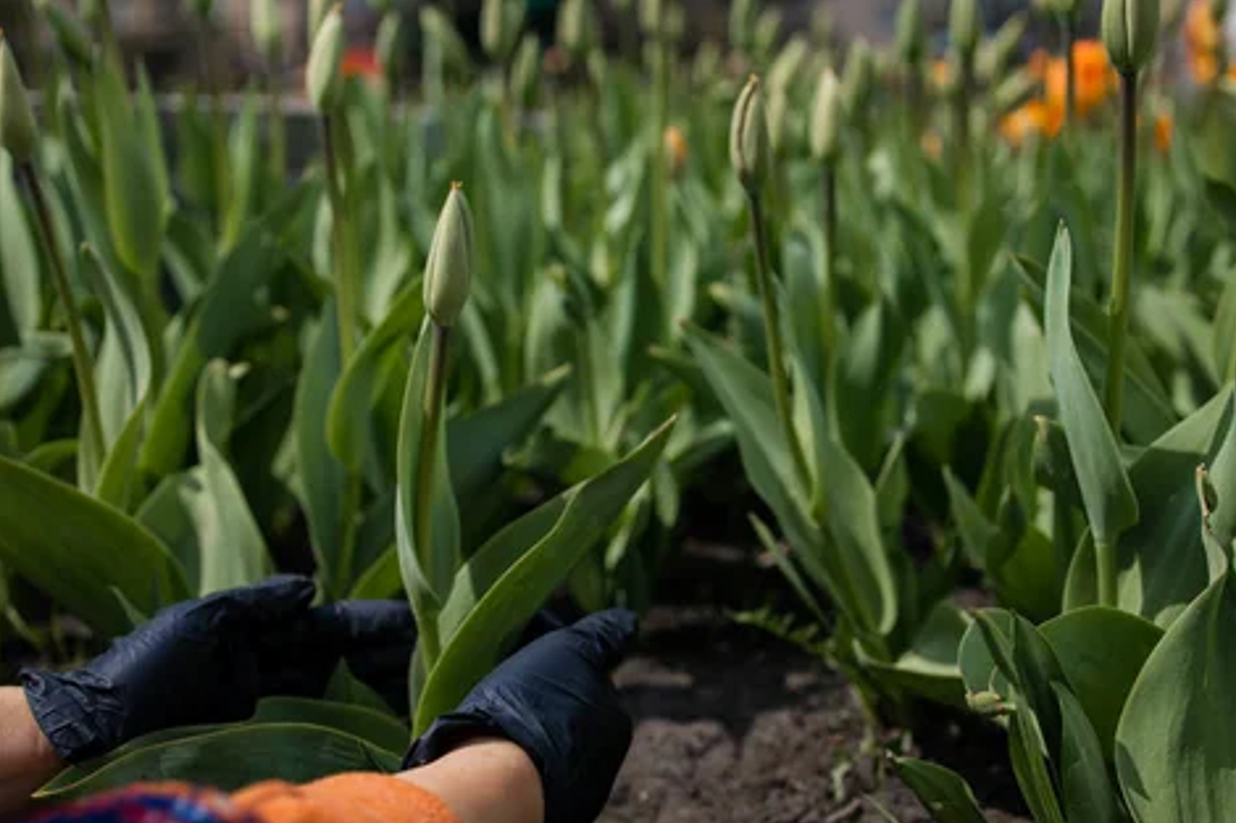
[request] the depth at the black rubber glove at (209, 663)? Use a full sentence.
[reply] The distance between the lens and the black rubber glove at (209, 663) is 40.6in.
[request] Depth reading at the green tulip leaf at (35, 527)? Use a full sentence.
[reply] The camera is separated from the green tulip leaf at (35, 527) by 43.3in.
